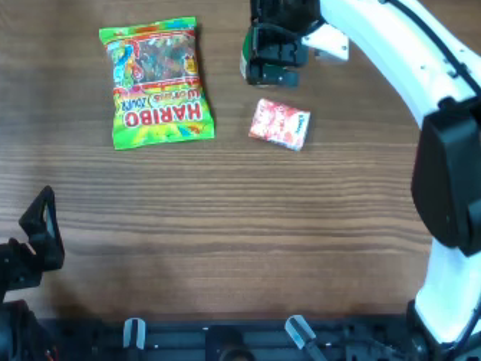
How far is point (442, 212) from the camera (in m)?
0.50
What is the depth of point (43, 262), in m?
0.67
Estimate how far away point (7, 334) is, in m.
0.69
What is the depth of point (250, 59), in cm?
77.6
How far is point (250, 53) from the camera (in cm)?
77.8
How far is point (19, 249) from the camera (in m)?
0.63
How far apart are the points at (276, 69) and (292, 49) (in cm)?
3.1
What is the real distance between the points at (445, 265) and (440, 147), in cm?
17.5
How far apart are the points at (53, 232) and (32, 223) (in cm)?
5.2
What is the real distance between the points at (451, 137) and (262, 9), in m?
0.36
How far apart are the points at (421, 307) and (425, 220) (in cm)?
18.4
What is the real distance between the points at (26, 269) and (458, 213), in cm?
40.1
